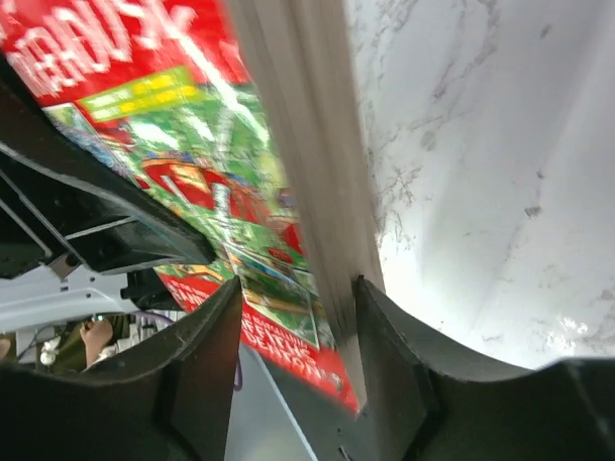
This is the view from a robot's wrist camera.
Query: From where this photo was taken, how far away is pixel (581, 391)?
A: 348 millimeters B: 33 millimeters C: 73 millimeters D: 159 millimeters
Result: B
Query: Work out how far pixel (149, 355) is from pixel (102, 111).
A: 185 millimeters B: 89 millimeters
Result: B
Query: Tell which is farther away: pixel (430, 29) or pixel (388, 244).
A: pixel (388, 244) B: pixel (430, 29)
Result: A
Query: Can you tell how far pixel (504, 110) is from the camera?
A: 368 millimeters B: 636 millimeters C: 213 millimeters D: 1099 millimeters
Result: C
